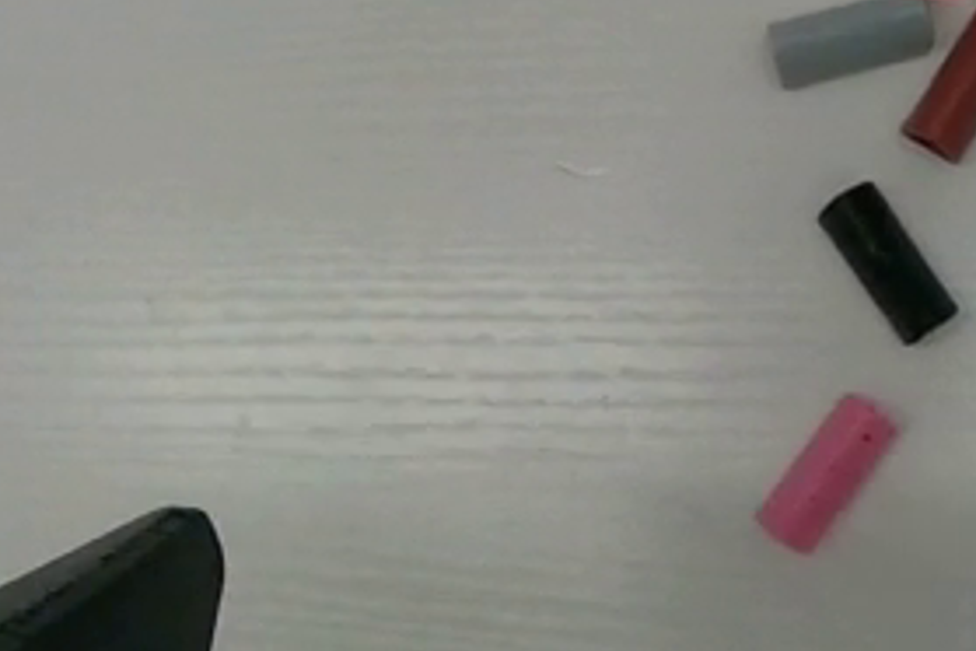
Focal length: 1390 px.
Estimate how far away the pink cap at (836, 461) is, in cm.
26.1
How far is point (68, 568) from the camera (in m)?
0.12
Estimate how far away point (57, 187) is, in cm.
29.8
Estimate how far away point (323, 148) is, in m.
0.29
